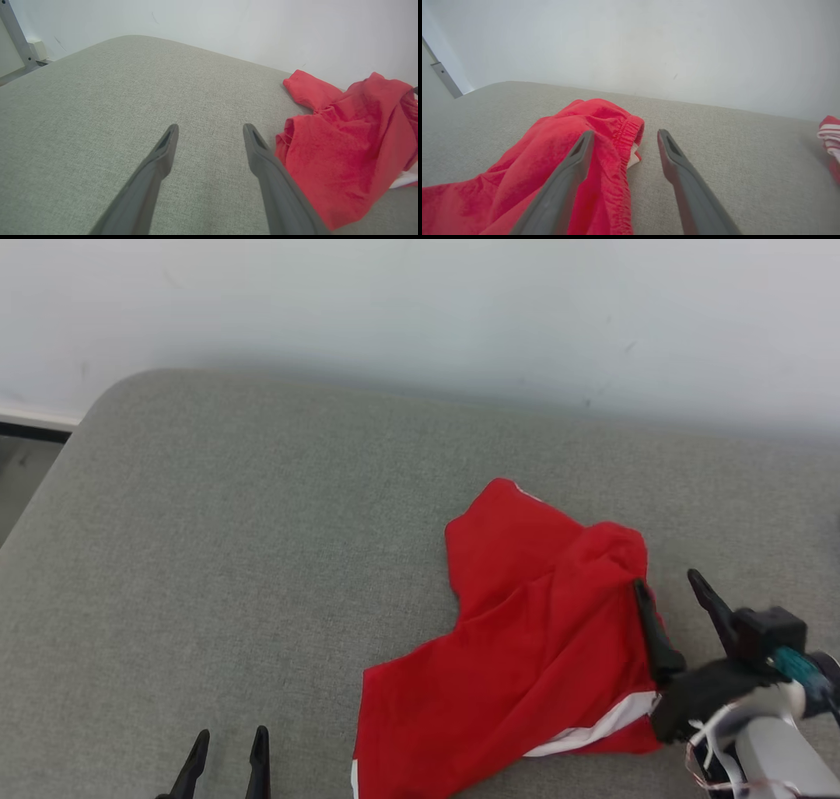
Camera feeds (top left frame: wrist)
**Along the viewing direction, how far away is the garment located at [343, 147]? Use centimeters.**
19.3

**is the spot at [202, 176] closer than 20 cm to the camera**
Yes

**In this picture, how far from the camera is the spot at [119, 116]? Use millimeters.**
197

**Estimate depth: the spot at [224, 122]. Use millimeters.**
218

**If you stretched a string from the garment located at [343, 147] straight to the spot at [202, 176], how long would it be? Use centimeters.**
18.0

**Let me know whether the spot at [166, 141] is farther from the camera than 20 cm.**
No

